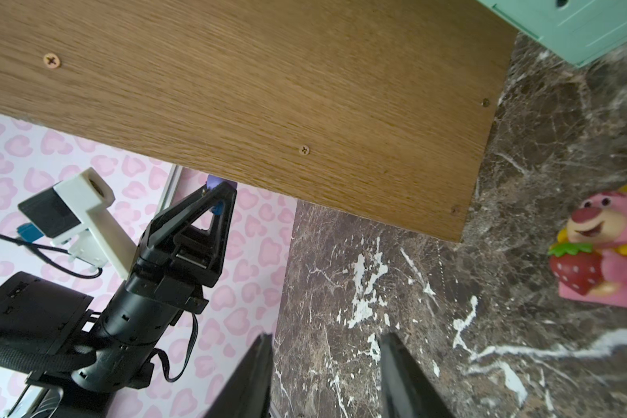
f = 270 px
How far away is the strawberry at <579, 271> from the hand's fingertips?
13.0 centimetres
